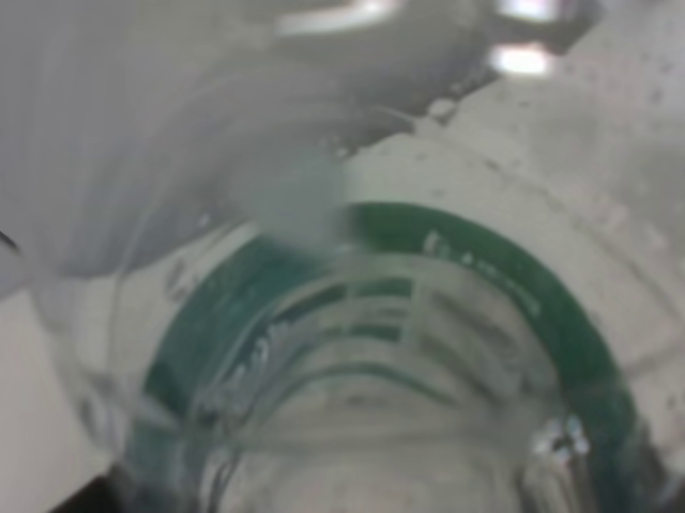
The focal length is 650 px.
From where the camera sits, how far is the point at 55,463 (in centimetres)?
23.6

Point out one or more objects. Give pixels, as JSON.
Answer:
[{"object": "clear bottle", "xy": [428, 320]}]

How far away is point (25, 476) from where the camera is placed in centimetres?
23.6

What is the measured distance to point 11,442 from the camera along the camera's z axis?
246 mm

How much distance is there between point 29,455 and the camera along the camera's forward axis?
241 mm

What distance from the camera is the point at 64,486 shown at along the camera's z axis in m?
0.23
